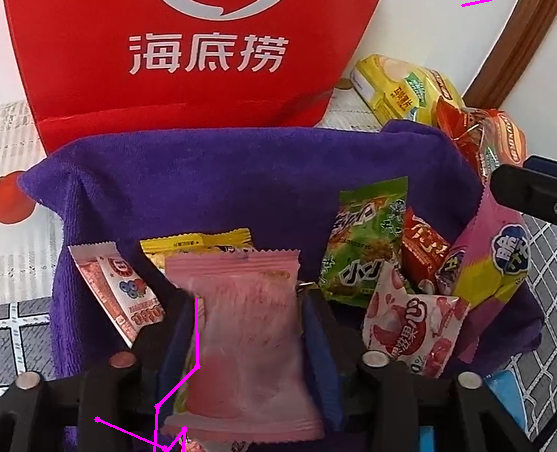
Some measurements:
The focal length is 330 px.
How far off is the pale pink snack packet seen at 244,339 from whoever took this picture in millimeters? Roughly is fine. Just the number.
99
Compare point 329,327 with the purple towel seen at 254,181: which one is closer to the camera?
point 329,327
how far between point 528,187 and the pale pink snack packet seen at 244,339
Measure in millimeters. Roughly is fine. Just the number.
132
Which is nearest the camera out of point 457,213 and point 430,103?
point 457,213
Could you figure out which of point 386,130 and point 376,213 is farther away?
point 386,130
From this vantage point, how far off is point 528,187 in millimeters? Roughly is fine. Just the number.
112
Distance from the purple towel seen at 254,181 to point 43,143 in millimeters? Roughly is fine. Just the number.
152
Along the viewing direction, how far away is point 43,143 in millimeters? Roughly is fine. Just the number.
171
